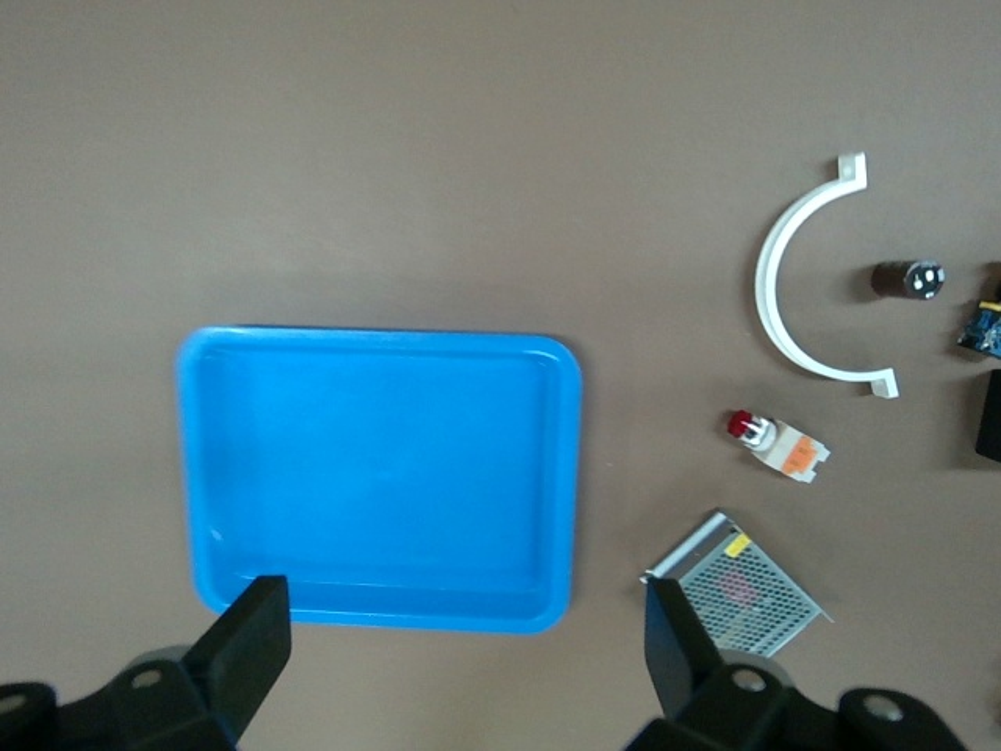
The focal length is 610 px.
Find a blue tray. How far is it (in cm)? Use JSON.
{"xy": [391, 470], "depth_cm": 53.9}
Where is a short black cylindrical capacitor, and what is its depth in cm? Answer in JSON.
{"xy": [915, 280], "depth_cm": 45.5}
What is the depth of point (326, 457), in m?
0.537
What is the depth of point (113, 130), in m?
0.491
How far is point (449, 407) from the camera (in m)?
0.526
